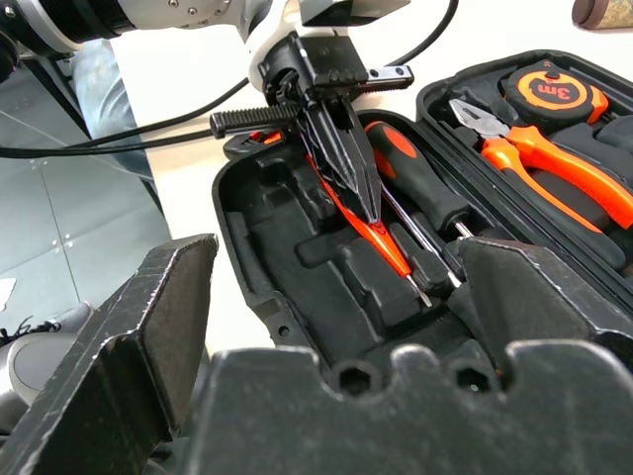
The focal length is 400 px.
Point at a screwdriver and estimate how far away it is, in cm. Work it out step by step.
Location: (401, 162)
Opposite edges: (406, 194), (431, 169)
Size in pixels = sqrt((431 - 406)^2 + (194 - 169)^2) = 35 px
Physical size ≈ 2.1 cm
Distance = focal length * physical size / size in pixels = 400 * 2.1 / 35 = 24.0 cm
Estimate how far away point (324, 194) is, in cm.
23.5
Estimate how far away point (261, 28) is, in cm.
21.2
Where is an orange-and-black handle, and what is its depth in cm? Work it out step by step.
Location: (550, 99)
Opposite edges: (511, 76), (591, 122)
Size in pixels = sqrt((591 - 511)^2 + (122 - 76)^2) = 92 px
Physical size ≈ 6.2 cm
Distance = focal length * physical size / size in pixels = 400 * 6.2 / 92 = 27.0 cm
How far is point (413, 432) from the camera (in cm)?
4.1
